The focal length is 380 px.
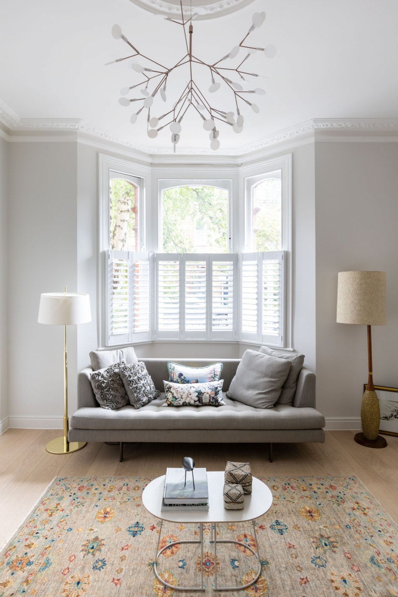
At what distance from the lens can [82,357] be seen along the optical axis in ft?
12.8

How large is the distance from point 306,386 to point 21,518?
2364mm

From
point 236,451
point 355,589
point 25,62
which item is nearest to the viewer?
point 355,589

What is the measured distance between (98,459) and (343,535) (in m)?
1.97

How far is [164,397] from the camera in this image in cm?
371

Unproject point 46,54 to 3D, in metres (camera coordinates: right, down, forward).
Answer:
(-1.05, -1.68, 2.63)

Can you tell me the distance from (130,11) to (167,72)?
767 millimetres

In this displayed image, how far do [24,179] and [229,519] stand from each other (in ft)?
11.8

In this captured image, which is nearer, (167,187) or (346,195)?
(346,195)

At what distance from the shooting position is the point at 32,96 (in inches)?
128

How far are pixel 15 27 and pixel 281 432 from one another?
3.38 meters

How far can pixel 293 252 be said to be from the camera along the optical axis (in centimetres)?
404

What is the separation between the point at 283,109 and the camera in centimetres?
347

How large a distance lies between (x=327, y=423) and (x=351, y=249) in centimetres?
178

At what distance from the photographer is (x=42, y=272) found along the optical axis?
387cm

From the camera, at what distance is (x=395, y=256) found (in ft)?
12.6

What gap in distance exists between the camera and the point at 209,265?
450 cm

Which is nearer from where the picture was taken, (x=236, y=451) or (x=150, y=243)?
(x=236, y=451)

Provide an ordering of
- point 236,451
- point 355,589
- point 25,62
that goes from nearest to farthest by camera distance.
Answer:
1. point 355,589
2. point 25,62
3. point 236,451

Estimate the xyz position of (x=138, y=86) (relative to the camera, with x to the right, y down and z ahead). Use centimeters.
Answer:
(-49, -172, 310)

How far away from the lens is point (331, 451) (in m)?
3.39

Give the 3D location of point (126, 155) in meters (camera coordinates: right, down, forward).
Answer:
(-0.82, -1.62, 4.31)

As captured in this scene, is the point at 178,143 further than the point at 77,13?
Yes
